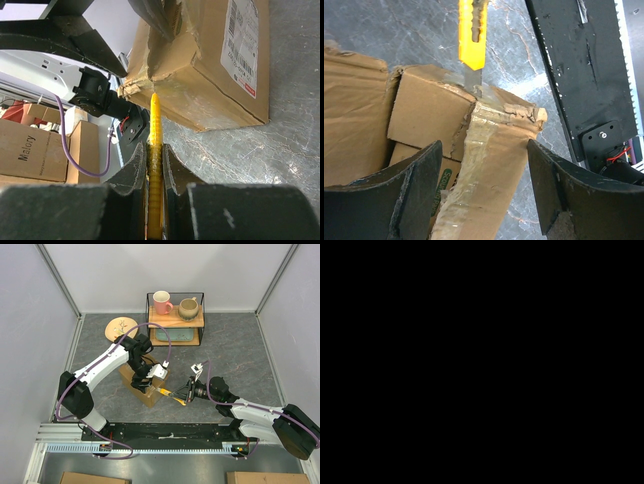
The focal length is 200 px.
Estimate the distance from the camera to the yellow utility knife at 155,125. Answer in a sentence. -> That's 5.9 inches.
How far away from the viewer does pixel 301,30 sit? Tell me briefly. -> Close to 8.9 inches.
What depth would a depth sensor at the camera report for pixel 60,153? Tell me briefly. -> Approximately 23.0 inches.
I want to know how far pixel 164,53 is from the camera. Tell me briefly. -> 7.3 inches, roughly.
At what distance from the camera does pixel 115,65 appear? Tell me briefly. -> About 8.6 inches.
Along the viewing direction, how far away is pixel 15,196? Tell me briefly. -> About 1.3 inches.
